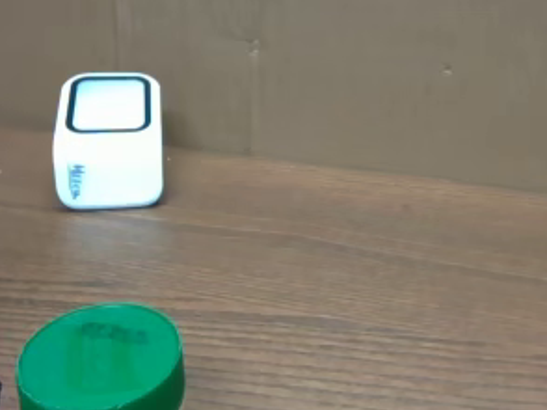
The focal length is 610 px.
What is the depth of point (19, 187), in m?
0.56
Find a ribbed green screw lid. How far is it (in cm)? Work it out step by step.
Pixel: (103, 356)
Endpoints: (17, 379), (183, 379)
Size in the image = 183 - 17 = 166 px
Physical size ≈ 6.3 cm
Depth = focal length × physical size / size in the image = 610 × 6.3 / 166 = 23.2 cm
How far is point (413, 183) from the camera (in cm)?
62.3
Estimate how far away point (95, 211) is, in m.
0.53
